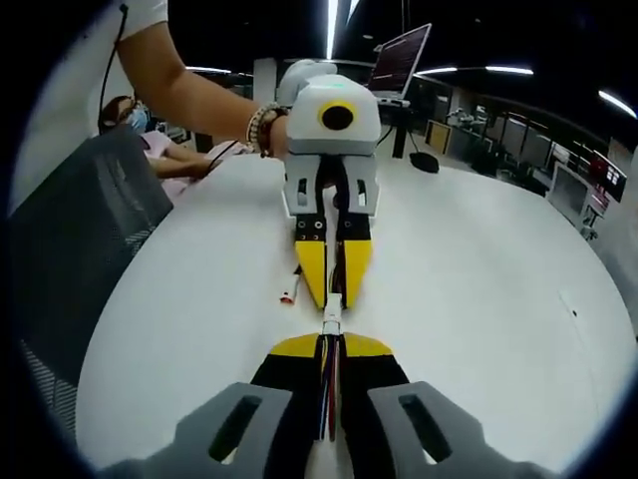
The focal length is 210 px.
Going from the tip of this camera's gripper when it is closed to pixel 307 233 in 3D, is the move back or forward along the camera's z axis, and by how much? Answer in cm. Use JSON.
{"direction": "forward", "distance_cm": 2.2}

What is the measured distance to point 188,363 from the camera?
10.7 cm

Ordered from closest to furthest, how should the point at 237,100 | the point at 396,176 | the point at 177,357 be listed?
1. the point at 177,357
2. the point at 237,100
3. the point at 396,176

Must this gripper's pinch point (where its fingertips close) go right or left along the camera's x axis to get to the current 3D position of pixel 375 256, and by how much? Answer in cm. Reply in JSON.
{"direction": "right", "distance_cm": 3.7}

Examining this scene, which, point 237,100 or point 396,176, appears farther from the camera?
point 396,176

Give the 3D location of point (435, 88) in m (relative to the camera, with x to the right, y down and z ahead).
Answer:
(2.925, -4.151, 3.976)

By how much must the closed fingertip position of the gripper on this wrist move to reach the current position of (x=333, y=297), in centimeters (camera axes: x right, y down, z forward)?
(-0.7, -1.7, 1.6)

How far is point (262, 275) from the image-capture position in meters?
0.18

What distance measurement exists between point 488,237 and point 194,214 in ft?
1.41

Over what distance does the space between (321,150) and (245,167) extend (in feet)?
0.96

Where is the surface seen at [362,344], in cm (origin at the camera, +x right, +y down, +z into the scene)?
(1.7, 4.9, 9.1)

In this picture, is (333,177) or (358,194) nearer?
(358,194)

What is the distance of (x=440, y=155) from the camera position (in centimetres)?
391.4

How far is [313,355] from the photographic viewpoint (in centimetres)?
8.5

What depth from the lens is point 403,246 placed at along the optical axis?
0.22m

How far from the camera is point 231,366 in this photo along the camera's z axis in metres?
0.11

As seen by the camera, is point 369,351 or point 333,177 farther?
point 333,177

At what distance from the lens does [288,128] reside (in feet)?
0.49

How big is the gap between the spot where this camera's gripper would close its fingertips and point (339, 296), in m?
0.02

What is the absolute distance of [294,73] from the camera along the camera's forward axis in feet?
0.42

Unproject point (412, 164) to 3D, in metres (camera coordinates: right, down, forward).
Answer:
(0.214, -0.195, 0.470)

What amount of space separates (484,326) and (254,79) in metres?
7.67

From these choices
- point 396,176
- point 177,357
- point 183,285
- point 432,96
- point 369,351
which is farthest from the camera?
point 432,96

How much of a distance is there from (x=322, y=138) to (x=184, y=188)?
0.79 metres

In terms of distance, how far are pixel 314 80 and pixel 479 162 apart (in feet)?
17.30

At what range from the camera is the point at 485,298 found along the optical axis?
16.1 cm

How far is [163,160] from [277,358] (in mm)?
912
